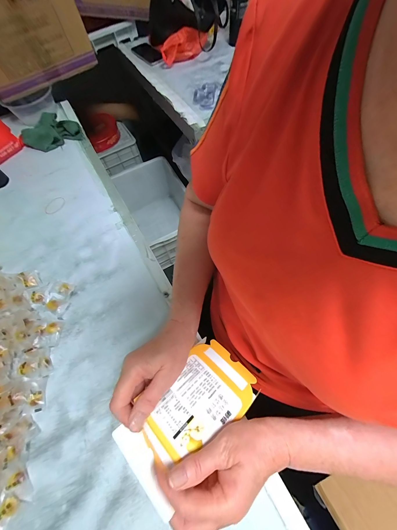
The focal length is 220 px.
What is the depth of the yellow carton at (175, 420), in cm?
27.6
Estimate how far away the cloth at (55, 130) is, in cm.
68.3
